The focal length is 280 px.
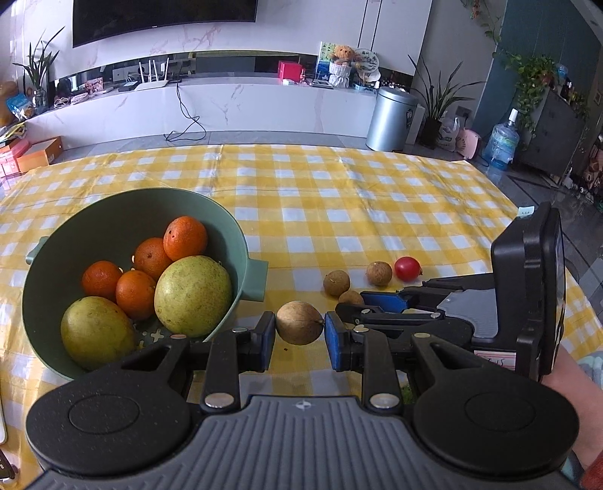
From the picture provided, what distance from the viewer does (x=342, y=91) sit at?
1.496 metres

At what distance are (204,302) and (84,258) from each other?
14.5 centimetres

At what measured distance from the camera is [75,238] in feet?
0.667

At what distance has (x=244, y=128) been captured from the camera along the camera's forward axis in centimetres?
154.5

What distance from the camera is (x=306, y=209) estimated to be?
384mm

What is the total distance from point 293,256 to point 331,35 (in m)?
1.785

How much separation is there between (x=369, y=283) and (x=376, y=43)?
75.25 inches

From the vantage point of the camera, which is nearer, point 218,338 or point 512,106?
point 218,338

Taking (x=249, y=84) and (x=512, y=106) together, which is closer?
(x=249, y=84)

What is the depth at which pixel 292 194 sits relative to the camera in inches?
15.91

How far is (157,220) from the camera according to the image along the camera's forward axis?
256mm

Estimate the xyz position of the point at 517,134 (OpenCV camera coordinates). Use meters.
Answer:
(1.846, -1.008, 1.738)

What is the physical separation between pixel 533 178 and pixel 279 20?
9.179 ft

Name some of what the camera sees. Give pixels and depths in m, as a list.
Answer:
- round brown longan (300, 322): 0.144 m
- green bowl (113, 211): 0.231 m
- glossy red cherry tomato (407, 268): 0.301 m

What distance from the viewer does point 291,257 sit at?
31.4cm

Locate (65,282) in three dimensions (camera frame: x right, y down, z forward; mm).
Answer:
(-219, 28, 189)

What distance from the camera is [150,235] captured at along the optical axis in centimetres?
26.1

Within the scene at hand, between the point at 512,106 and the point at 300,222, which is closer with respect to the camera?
the point at 300,222
